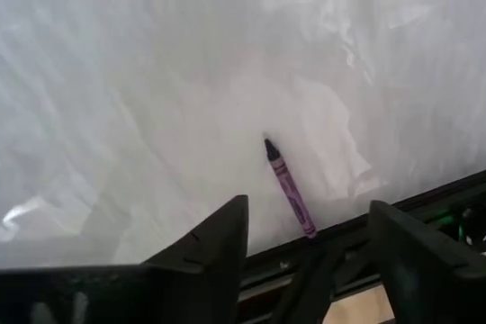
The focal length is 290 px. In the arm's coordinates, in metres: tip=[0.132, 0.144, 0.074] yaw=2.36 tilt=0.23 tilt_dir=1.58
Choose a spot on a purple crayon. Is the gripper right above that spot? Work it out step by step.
Purple crayon: pixel (274, 157)
Where the gripper would land: (282, 141)
Gap right in the picture ~ -0.004 m
Gap up in the picture ~ -0.008 m
Picture right, in the arm's axes = (cos(yaw), sin(yaw)) = (cos(2.36), sin(2.36)) = (-0.710, 0.704)
Picture up, in the arm's axes = (-sin(yaw), cos(yaw)) = (-0.704, -0.710)
Move = gap right * picture right + gap up * picture up = -0.004 * (-0.710, 0.704) + (-0.008) * (-0.704, -0.710) = (0.008, 0.003) m
Goal = tip + move = (0.132, 0.144) + (0.008, 0.003) = (0.140, 0.147) m
Length of the move = sqrt(0.008**2 + 0.003**2) = 0.009 m
Lined up (within 0.02 m)? 0.009 < 0.02, so yes
